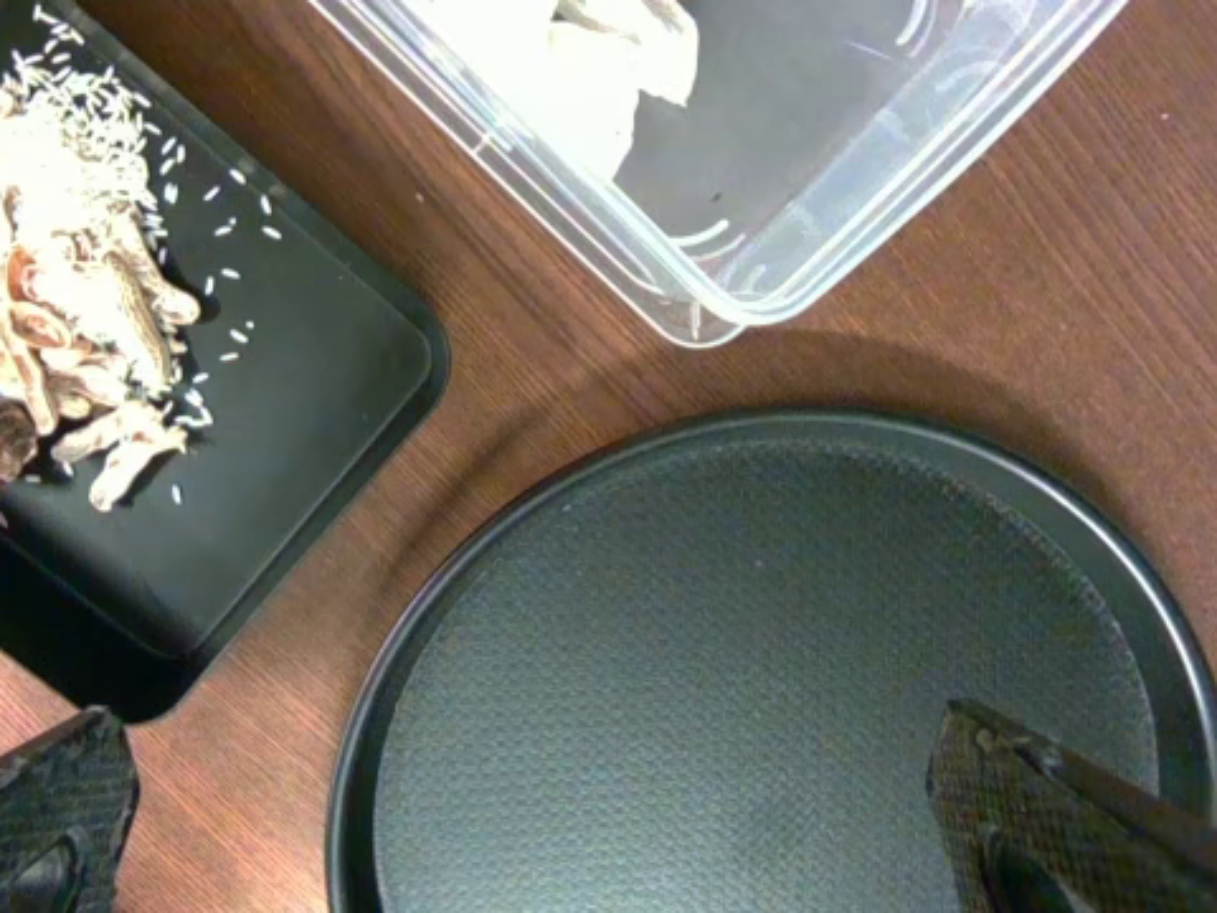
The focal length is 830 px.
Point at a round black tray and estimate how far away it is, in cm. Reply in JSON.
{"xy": [680, 655], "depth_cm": 33.3}
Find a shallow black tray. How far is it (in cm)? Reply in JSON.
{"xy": [117, 594], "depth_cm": 32.1}
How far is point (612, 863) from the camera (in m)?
0.34
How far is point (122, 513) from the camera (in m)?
0.32
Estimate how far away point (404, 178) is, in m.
0.31
